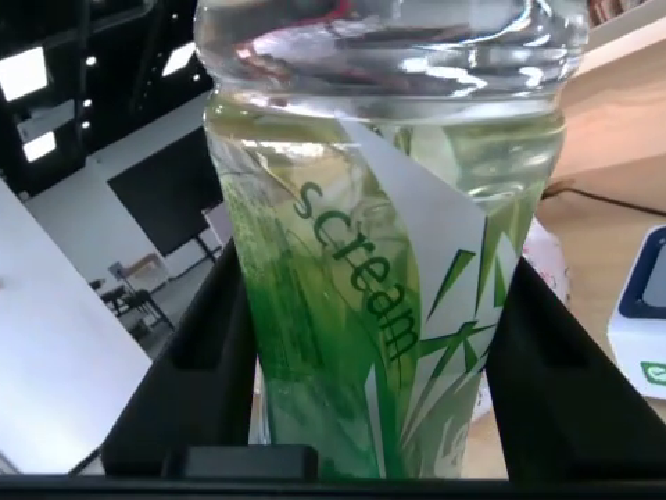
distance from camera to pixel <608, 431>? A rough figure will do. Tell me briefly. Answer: In this image, the depth of pixel <608, 431> is roughly 0.07 m.
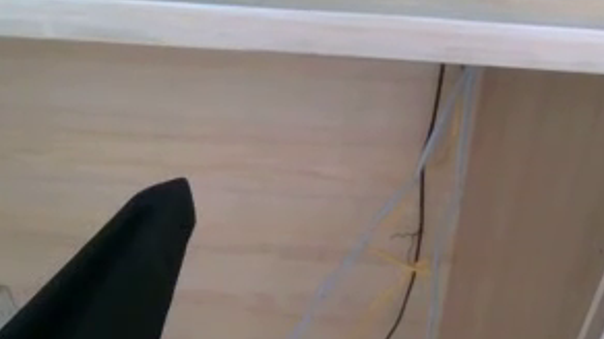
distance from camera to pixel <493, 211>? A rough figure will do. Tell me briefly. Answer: In this image, the depth of pixel <493, 211> is roughly 0.71 m.
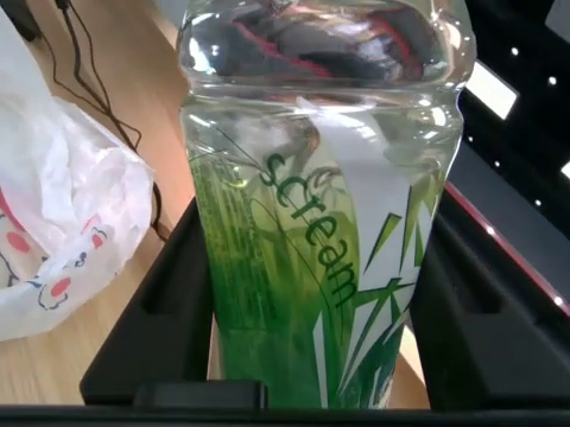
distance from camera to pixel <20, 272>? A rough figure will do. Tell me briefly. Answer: In this image, the depth of pixel <20, 272> is roughly 0.28 m.
